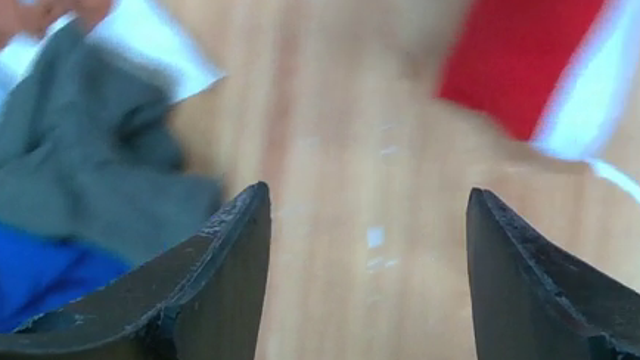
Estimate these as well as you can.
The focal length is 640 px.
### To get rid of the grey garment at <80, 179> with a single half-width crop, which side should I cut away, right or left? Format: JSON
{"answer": "left"}

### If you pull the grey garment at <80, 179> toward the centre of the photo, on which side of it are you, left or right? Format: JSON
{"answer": "right"}

